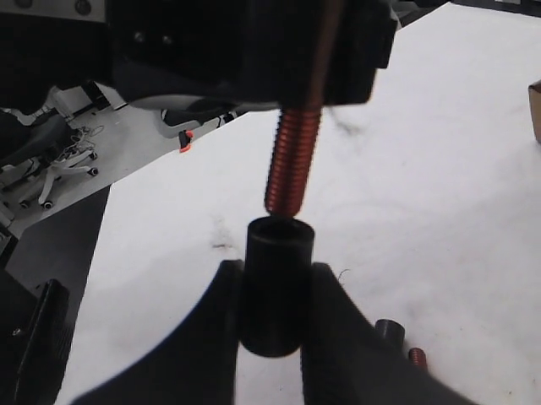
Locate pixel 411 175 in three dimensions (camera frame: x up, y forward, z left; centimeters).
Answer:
(0.8, 35.8, -11.7)

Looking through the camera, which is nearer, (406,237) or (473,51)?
(406,237)

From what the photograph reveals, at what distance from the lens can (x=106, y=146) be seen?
11.085 feet

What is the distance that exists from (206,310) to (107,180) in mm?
2885

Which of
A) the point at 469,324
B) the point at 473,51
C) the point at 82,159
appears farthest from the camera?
the point at 82,159

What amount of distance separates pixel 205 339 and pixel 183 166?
21.04 inches

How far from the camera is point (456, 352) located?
227mm

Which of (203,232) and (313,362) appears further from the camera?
(203,232)

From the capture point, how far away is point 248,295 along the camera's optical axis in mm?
102

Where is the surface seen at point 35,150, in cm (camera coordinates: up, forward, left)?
(23.7, 289.5, 166.5)

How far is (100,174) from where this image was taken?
9.573ft

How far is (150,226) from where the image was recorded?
1.636 feet

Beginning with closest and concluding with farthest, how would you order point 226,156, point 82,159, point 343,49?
point 343,49 → point 226,156 → point 82,159

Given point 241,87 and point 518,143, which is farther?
point 518,143

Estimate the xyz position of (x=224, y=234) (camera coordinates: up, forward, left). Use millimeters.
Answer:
(-51, 415, 52)

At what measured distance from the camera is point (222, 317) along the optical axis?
86 millimetres

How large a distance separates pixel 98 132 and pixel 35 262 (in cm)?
360.5

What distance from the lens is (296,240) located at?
0.334 ft

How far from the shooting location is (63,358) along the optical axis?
1.234 feet

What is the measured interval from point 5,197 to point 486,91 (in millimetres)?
3619

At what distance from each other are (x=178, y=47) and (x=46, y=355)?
39.2 centimetres

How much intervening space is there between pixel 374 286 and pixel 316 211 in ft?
0.35

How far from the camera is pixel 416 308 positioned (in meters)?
0.26
